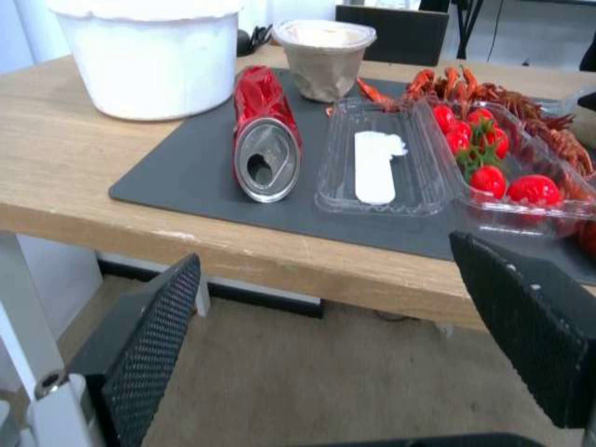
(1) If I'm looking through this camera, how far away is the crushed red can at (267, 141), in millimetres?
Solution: approximately 240 millimetres
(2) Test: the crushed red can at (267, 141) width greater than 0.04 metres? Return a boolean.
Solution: true
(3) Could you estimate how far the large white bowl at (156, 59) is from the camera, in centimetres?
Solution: approximately 33.2 centimetres
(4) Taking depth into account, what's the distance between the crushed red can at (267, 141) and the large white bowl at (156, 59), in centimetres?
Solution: approximately 18.2 centimetres
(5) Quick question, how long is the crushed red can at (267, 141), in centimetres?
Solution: approximately 12.6 centimetres
